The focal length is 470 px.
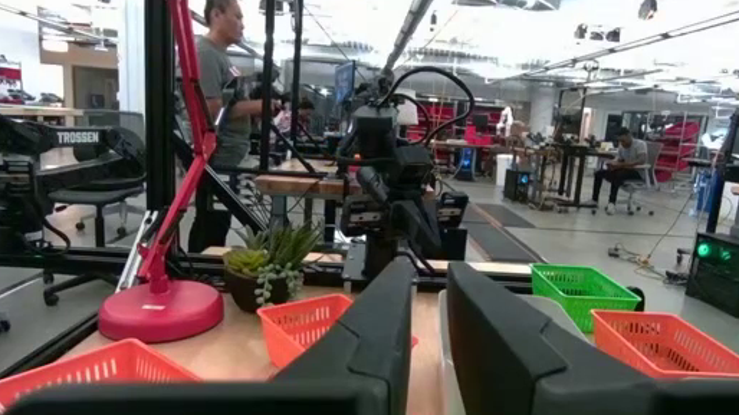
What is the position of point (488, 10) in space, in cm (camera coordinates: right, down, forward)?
(112.0, -185.1, 431.0)

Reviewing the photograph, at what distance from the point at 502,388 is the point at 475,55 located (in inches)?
187.25

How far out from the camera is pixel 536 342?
66 millimetres

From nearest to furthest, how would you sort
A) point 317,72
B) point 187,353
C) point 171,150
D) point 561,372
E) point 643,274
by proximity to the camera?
point 561,372
point 187,353
point 171,150
point 643,274
point 317,72

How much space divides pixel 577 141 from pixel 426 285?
445.8 cm

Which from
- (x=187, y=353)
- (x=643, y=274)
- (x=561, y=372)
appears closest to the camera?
(x=561, y=372)

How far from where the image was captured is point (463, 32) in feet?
14.384

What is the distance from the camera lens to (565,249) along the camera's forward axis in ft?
11.303

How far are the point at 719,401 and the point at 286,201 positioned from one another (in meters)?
1.860

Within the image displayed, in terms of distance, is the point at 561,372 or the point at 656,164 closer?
the point at 561,372

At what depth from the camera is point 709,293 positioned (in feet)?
9.756

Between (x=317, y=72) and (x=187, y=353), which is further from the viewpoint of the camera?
(x=317, y=72)

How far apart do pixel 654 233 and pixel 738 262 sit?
1.402m

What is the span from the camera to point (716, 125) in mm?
4317

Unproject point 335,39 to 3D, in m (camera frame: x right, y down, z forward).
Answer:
(-0.308, -1.567, 4.341)

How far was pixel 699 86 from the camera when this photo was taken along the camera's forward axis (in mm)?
4391

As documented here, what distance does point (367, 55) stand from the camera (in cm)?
441.6

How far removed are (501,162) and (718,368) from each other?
4.552m

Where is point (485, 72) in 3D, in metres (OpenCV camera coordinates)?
(1.147, -1.332, 4.529)

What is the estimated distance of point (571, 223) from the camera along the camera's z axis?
4364 millimetres

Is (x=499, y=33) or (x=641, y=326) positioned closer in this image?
(x=641, y=326)

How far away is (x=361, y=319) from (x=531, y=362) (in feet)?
0.089

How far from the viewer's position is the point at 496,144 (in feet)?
15.916
